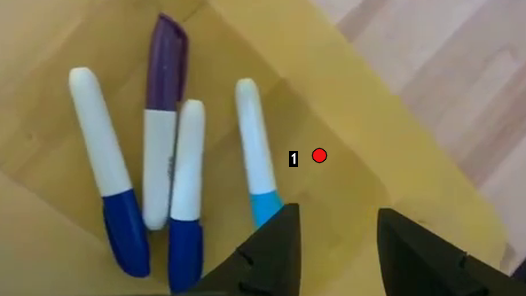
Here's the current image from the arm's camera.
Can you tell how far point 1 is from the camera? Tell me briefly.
The photo places point 1 at a depth of 7.2 inches.
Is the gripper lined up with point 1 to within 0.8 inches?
yes
